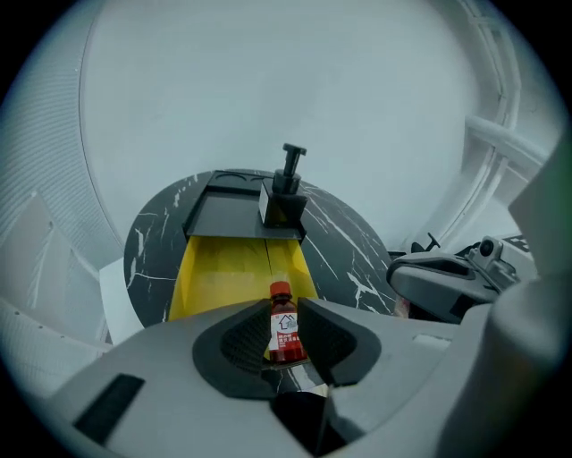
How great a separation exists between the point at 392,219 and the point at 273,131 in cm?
144.0

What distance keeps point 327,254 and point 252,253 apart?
182 millimetres

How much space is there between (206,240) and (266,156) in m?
0.606

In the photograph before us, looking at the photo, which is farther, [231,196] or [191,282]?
[231,196]

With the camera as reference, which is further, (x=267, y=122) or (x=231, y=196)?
(x=267, y=122)

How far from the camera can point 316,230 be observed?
0.389 metres

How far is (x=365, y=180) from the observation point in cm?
89.5

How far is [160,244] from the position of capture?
218 millimetres

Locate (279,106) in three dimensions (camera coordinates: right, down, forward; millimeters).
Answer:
(-26, -617, 528)

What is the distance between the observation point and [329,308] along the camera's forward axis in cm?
8.7

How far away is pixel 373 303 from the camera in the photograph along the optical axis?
24.3 cm

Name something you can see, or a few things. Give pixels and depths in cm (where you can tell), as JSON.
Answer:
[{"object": "small bottle", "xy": [286, 324]}, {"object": "black pump dispenser", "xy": [288, 190], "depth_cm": 21.2}]

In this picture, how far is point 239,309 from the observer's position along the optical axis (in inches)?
3.35

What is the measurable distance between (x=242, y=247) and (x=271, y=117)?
667 mm

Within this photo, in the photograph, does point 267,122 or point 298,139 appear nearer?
point 267,122

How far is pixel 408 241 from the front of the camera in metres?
1.626

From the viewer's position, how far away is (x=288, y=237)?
0.789ft

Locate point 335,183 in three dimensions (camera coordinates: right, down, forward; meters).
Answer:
(0.360, -0.329, 0.891)
